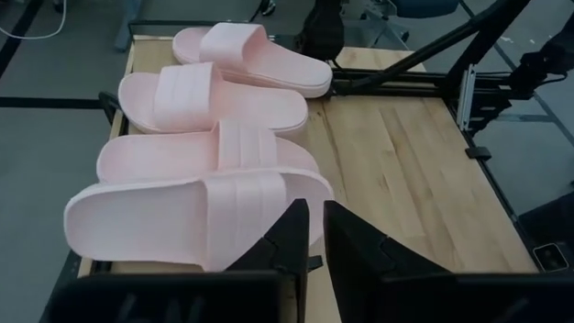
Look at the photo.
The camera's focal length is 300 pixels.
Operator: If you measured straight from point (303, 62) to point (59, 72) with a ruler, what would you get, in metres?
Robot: 1.840 m
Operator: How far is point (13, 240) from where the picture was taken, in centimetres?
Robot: 118.9 cm
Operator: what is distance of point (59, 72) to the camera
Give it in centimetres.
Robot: 170.2 cm
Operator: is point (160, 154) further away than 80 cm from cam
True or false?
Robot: false
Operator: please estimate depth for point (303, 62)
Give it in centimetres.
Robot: 48.5 cm
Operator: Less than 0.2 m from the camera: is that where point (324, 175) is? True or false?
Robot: false
